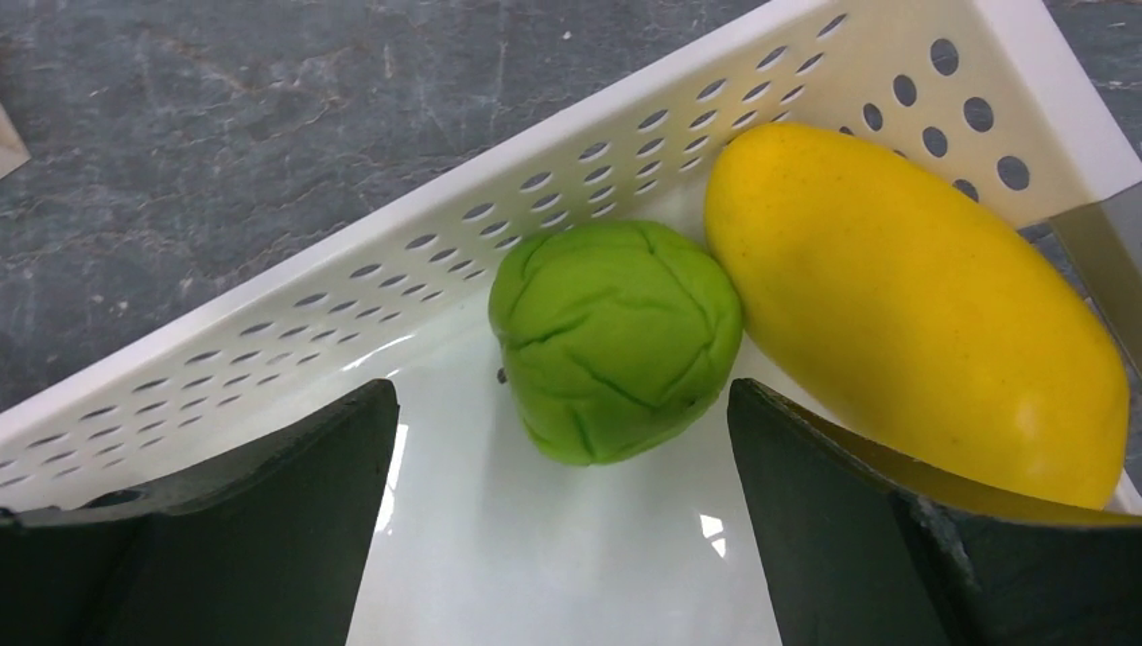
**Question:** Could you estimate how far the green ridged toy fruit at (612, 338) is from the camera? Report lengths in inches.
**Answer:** 5.4 inches

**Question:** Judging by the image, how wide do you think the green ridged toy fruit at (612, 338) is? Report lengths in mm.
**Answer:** 62 millimeters

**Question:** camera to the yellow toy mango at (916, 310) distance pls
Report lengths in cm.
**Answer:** 11.8 centimeters

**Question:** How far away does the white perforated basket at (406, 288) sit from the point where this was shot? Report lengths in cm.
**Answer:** 16.2 centimeters

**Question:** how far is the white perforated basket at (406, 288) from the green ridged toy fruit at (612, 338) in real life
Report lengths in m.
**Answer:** 0.062 meters

